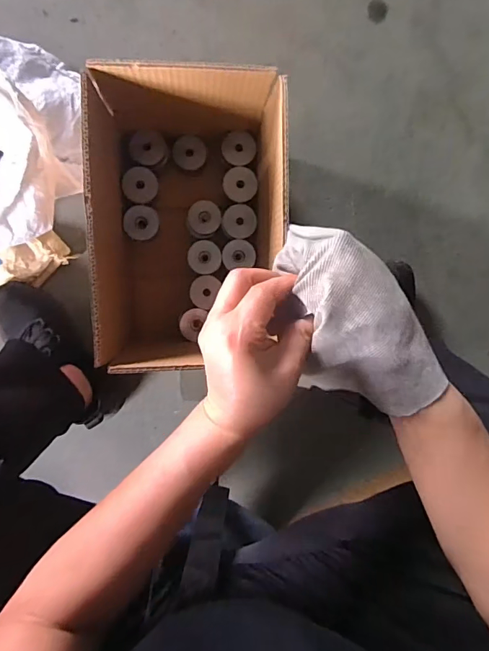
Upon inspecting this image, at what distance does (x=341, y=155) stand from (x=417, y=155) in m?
0.14

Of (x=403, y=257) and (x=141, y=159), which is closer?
(x=141, y=159)

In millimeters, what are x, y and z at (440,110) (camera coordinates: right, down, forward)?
(324, -356, 706)

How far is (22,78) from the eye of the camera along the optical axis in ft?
1.90

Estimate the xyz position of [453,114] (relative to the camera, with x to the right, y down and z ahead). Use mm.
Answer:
(347, -352, 710)

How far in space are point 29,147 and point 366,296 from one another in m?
0.36

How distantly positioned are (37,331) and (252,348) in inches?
17.73

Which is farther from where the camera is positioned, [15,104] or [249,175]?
[249,175]

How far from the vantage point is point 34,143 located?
42.1cm

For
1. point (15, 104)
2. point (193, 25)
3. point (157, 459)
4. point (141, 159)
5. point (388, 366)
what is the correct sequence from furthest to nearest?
point (193, 25) > point (141, 159) > point (15, 104) > point (157, 459) > point (388, 366)

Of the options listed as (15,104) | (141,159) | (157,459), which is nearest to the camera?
(157,459)

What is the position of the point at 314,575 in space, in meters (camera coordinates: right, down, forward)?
(0.067, 0.238, 0.407)

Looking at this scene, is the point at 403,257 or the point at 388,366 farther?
the point at 403,257

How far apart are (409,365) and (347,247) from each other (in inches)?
3.32

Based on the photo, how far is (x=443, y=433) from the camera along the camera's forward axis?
274 millimetres

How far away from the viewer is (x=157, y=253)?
696mm

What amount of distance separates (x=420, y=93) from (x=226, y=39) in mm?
323

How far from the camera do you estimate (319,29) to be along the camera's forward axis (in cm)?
67.9

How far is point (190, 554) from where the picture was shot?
0.42 m

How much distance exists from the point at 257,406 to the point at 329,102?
23.21 inches

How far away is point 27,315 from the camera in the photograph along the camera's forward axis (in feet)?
2.06

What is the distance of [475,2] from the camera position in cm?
68.7

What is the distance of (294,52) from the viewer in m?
0.68
